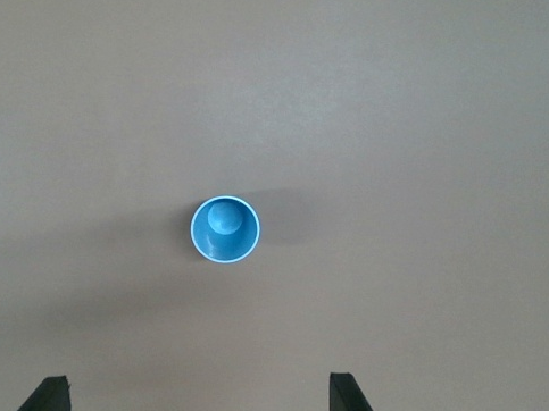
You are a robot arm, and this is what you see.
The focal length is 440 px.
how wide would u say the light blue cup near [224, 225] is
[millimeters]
90 mm
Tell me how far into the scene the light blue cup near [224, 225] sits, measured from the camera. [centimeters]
60.3 cm
